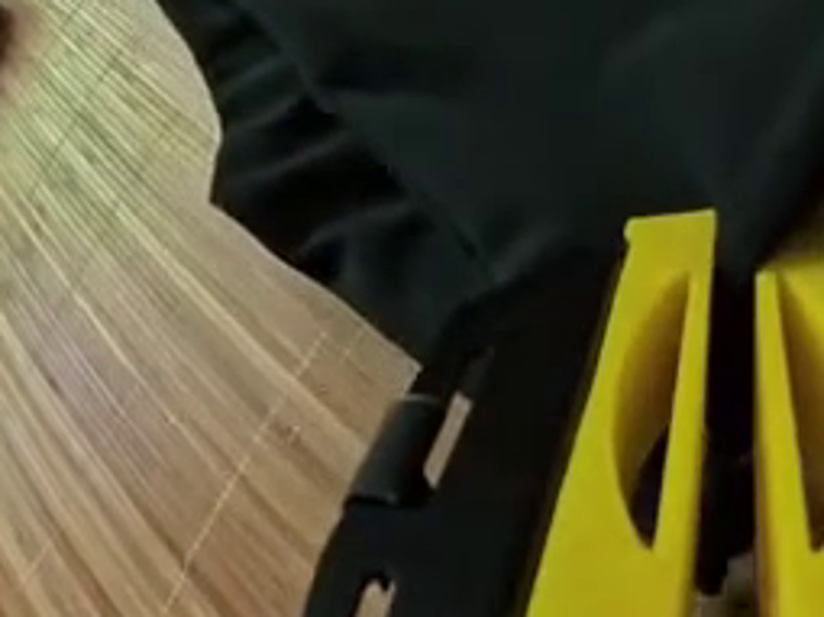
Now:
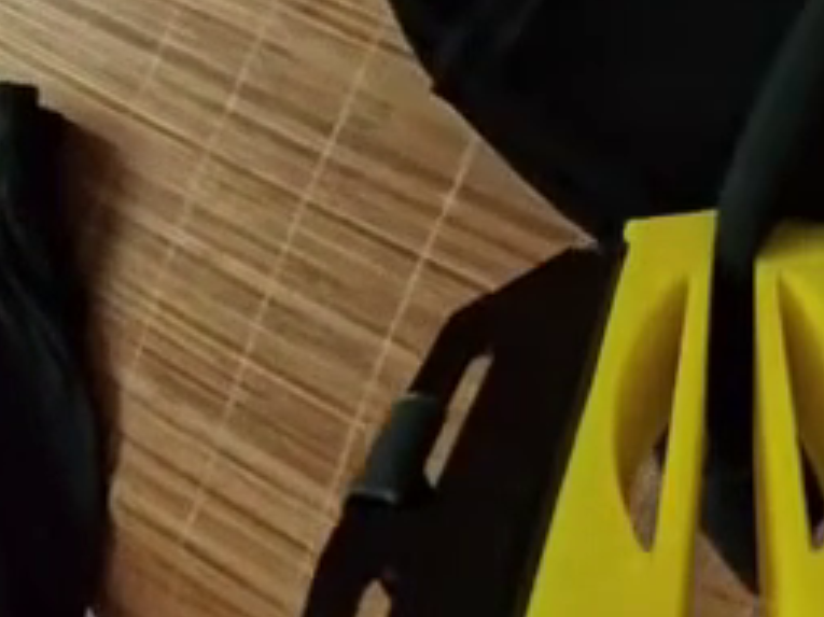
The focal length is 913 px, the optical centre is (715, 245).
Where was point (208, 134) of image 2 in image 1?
[78, 1]
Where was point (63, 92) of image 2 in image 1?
out of view
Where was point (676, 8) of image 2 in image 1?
out of view
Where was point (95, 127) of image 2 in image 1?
out of view
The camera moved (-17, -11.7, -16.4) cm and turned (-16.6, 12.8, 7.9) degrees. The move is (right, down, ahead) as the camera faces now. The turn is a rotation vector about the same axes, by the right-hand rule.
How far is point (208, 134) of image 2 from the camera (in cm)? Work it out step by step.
Same point in image 1: (78, 1)
Lens distortion: too large to triangulate
Estimated depth ≈ 43.9 cm
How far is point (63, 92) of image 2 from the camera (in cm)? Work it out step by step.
Same point in image 1: out of view, so can't triangulate
Estimated depth ≈ 44.2 cm
